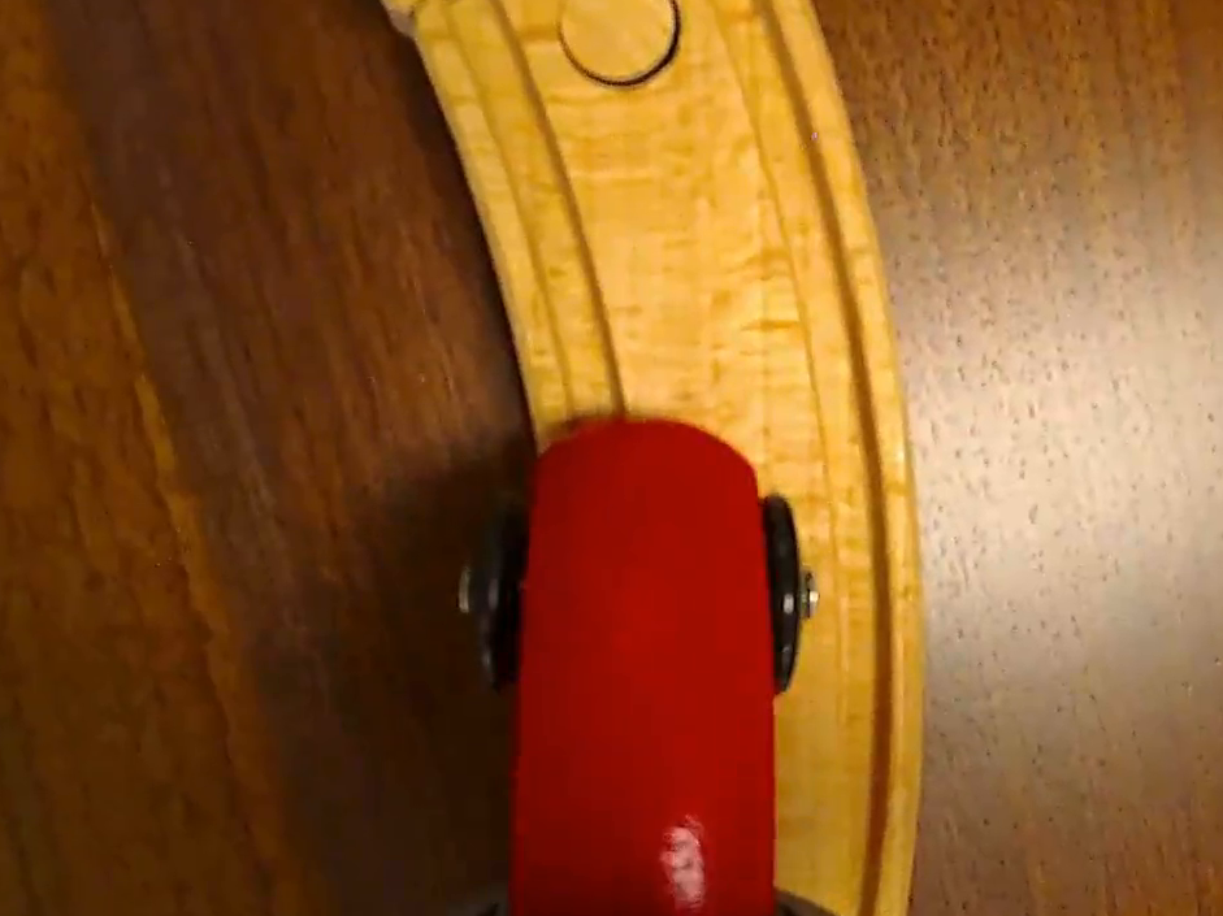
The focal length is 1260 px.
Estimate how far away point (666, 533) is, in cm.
11.2
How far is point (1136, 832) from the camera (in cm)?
15.6
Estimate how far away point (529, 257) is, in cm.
13.2
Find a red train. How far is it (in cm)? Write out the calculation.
Position in the image: (634, 726)
Edges: (512, 847), (772, 847)
Size in the image = 772 - 512 = 260 px
Real size ~ 2.3 cm
Depth = focal length * real size / size in the image = 1260 * 2.3 / 260 = 11.1 cm
